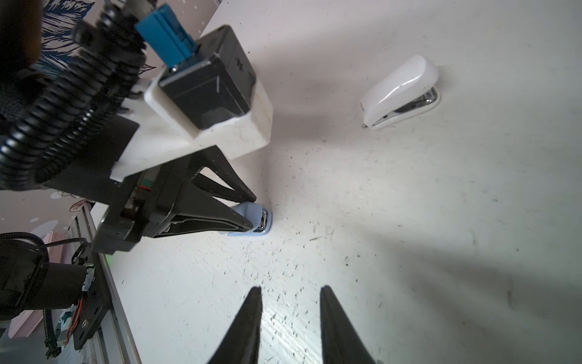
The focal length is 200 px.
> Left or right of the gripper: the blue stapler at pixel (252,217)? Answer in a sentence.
I'm going with left.
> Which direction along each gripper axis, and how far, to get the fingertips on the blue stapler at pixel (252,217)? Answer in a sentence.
You'd move 3.3 centimeters to the left, 2.6 centimeters down and 9.1 centimeters forward.
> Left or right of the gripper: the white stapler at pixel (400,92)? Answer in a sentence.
I'm going with right.
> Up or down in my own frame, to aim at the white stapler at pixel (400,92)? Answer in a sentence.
I'd say up.
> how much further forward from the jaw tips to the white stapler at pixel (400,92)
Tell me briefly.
10.5 centimeters from the fingertips.
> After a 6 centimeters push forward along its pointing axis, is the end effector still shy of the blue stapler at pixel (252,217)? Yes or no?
Yes
